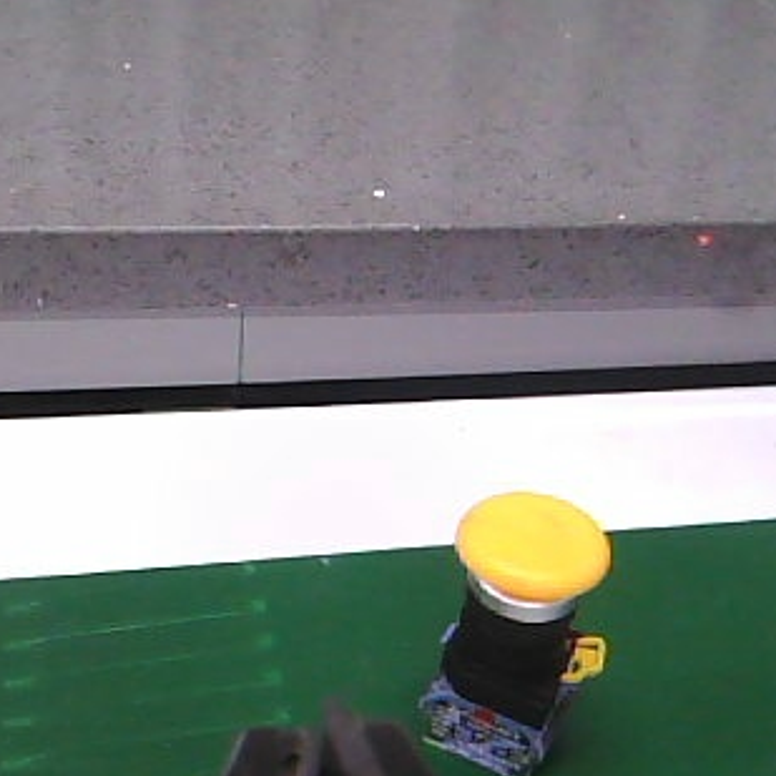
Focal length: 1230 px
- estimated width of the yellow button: 3.8 cm
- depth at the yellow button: 30.7 cm
